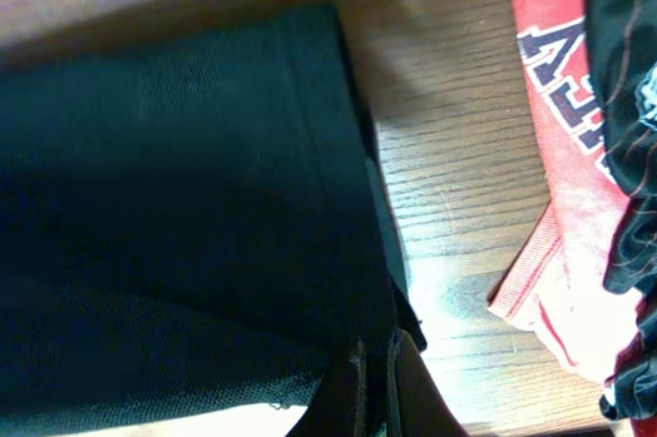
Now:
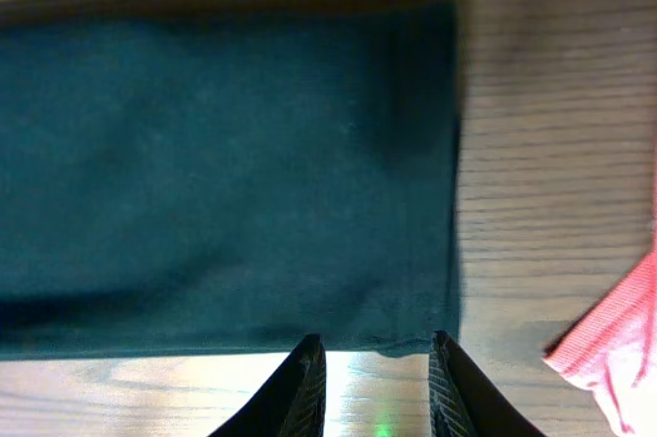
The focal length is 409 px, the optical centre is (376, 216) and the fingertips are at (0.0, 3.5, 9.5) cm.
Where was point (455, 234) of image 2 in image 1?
[387, 205]
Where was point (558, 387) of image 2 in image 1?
[508, 333]
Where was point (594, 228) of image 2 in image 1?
[501, 185]
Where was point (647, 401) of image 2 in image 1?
[583, 333]
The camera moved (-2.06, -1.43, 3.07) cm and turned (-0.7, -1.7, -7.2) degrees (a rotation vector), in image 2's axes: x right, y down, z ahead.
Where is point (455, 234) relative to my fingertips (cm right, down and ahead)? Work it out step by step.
Same point in image 1: (387, 205)
Lens distortion: small
Without the rotation = (387, 205) rotated by (0.7, 1.7, 7.2) degrees = (401, 202)
Disparity in x = 401 - 455 = -54 px
Pixels from centre = 401 - 376 = 25 px
Depth = (focal length · move right - pixels from centre · move ahead) / disparity = (409 · (-2.06) - 25 · 3.07) / (-54) = (-842.54 - 76.75) / (-54) = -919.29 / (-54) = 17.0 cm
Right of the camera = (x - centre x) · depth / focal length = (455 - 376) · 17.0 / 409 = 3.3 cm
Down from the camera = (y - centre y) · depth / focal length = (234 - 216) · 17.0 / 409 = 0.7 cm
Offset = (right, down, depth) - fingertips = (3.3, 0.7, 17.0) - (0.0, 3.5, 9.5) = (3.3, -2.8, 7.5) cm
Between the fingers? no
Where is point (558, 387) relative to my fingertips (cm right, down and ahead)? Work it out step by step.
Same point in image 1: (508, 333)
Lens distortion: small
Without the rotation = (508, 333) rotated by (0.7, 1.7, 7.2) degrees = (505, 345)
Disparity in x = 505 - 558 = -53 px
Pixels from centre = 505 - 376 = 129 px
Depth = (focal length · move right - pixels from centre · move ahead) / disparity = (409 · (-2.06) - 129 · 3.07) / (-53) = (-842.54 - 396.03) / (-53) = -1238.57 / (-53) = 23.4 cm
Right of the camera ≈ 10.6 cm
Down from the camera ≈ 9.9 cm
Offset = (right, down, depth) - fingertips = (10.6, 9.9, 23.4) - (0.0, 3.5, 9.5) = (10.6, 6.4, 13.9) cm
Between the fingers? no
